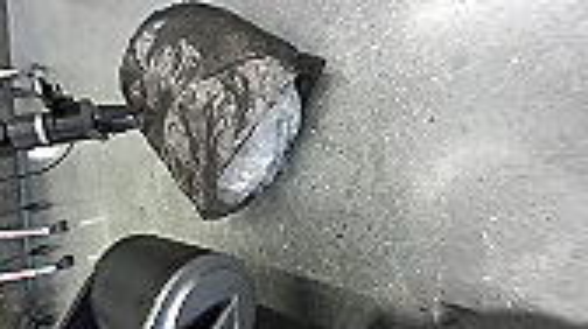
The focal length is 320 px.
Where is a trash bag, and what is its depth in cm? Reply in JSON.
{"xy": [218, 78], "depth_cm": 46.0}
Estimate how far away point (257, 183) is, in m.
0.53
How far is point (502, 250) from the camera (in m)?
0.38
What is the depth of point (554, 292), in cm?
35.3
